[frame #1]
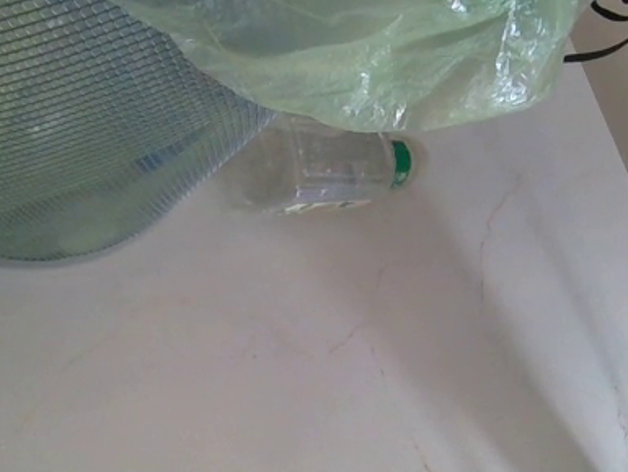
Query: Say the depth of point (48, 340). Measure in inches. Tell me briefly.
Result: I'd estimate 12.9 in.
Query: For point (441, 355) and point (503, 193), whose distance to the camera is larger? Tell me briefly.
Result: Probably point (503, 193).
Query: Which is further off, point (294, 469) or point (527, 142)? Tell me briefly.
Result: That's point (527, 142).
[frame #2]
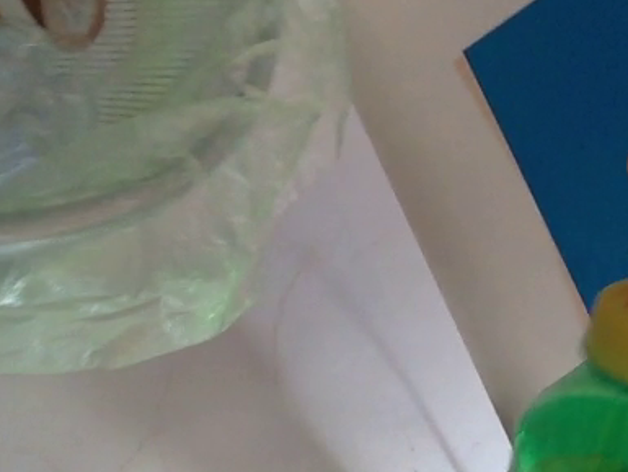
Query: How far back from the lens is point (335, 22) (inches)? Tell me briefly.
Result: 8.4 in.
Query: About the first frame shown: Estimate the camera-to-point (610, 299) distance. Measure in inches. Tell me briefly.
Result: Depth: 24.7 in.
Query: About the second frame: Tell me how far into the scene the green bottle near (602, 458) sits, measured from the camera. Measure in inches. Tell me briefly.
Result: That's 7.2 in.
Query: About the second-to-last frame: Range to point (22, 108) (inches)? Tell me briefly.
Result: About 7.8 in from the camera.
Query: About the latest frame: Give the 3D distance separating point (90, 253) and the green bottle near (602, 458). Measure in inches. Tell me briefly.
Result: roughly 6.0 in
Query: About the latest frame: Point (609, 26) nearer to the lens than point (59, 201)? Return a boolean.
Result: false
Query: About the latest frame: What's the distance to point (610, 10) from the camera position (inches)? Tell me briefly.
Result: 27.6 in or so.
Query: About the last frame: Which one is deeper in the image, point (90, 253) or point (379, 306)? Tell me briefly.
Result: Point (379, 306), I'd say.
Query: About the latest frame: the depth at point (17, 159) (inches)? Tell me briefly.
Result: 6.7 in, roughly.
